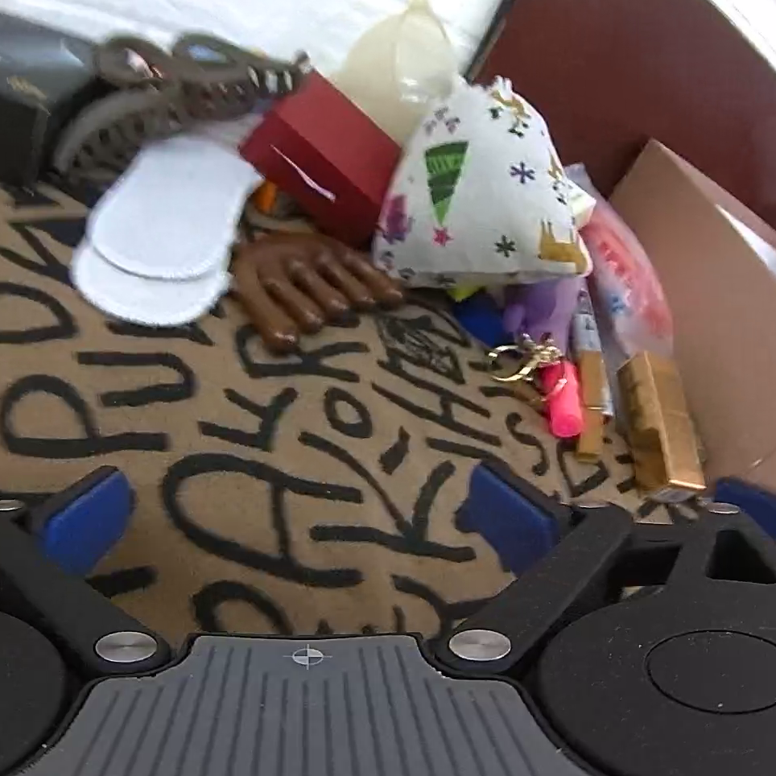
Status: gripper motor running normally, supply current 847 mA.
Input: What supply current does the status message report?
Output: The status message reports a supply current of 847 mA.
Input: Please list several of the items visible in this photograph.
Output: Patterned pouch, boxes, key ring, brown finger-like object
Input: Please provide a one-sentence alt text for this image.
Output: A gripper faces an assortment of small items on a brown surface covered with bold lettering.
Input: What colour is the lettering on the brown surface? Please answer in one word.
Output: Black
